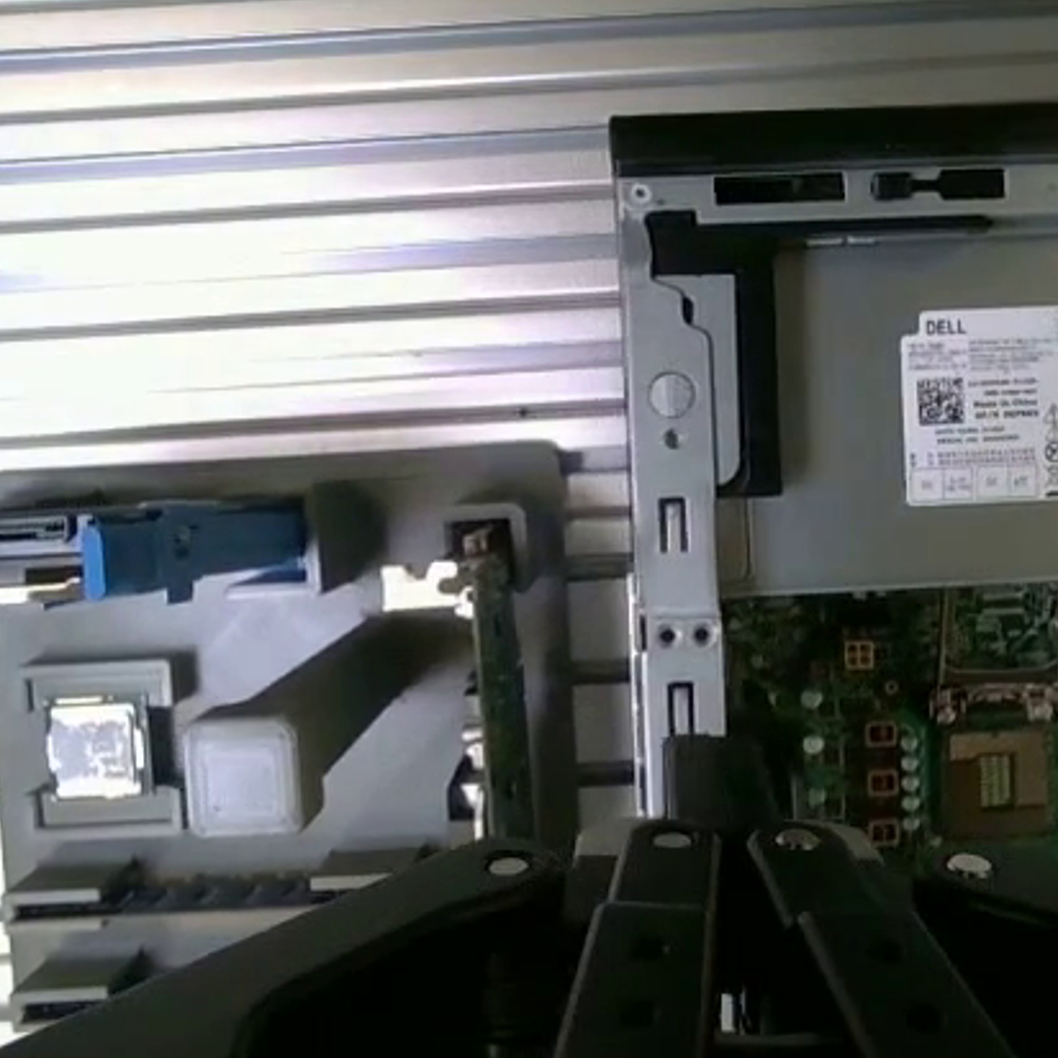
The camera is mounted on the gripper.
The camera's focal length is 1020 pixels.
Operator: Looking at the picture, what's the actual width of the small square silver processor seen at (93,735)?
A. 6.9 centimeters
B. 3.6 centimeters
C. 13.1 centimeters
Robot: B
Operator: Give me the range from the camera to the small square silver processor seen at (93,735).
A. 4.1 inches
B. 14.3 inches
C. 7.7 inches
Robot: B
